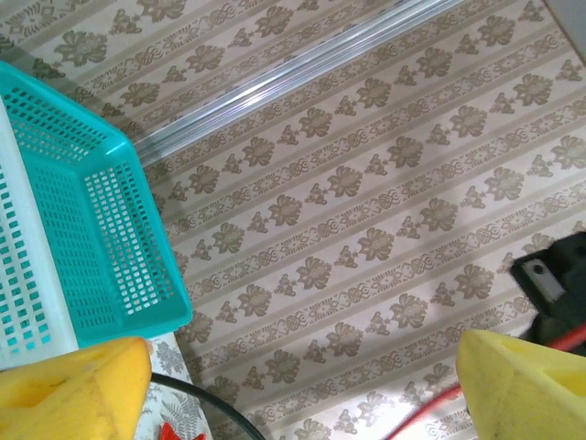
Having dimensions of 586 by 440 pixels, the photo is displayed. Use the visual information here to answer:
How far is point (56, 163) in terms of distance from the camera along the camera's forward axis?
0.57 m

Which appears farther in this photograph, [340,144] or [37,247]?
[340,144]

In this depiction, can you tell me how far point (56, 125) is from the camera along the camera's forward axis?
515 mm

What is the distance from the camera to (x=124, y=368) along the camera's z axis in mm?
83

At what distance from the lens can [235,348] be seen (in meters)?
0.72

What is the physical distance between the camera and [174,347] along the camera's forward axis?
0.67 m

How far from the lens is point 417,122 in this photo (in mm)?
717

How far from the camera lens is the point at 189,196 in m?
0.78

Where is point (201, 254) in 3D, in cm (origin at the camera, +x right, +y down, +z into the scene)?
(-20.0, 7.2, 75.8)

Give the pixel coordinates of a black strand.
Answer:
(210, 399)

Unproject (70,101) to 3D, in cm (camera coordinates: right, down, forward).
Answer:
(-32.4, -17.1, 50.5)

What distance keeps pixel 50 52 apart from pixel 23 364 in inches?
16.22

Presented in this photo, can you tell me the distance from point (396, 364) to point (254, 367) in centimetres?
27.9

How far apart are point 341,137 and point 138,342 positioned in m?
0.69

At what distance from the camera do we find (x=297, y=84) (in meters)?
0.76

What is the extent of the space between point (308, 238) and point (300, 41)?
0.39 metres

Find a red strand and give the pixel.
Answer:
[427, 408]

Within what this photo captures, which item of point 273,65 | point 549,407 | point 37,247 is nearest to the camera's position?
point 549,407
